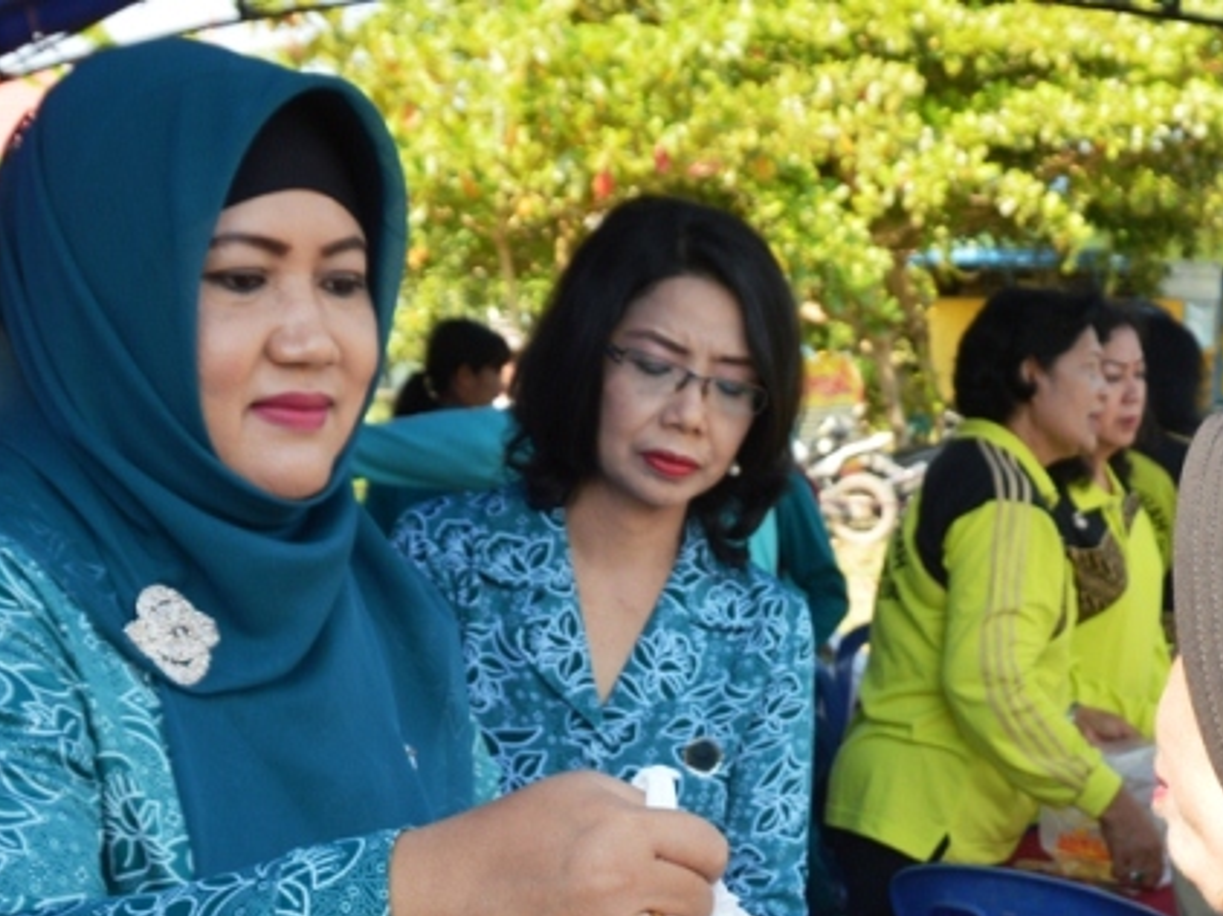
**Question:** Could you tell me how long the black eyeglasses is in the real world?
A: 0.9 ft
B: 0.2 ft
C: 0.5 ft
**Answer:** C: 0.5 ft

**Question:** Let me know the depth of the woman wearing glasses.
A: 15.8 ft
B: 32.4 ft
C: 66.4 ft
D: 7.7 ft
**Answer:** D: 7.7 ft

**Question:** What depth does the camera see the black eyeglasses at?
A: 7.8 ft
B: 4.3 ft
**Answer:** A: 7.8 ft

